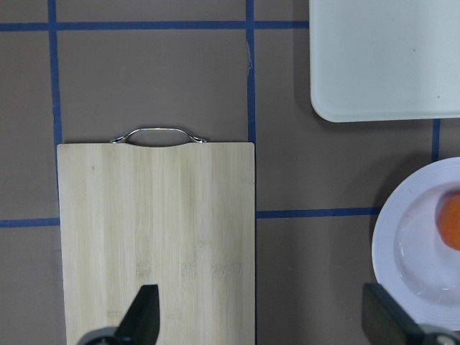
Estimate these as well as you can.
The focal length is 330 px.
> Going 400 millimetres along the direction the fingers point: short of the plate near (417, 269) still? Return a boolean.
False
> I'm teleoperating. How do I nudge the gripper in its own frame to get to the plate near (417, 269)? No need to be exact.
231 millimetres right, 99 millimetres down and 271 millimetres forward.
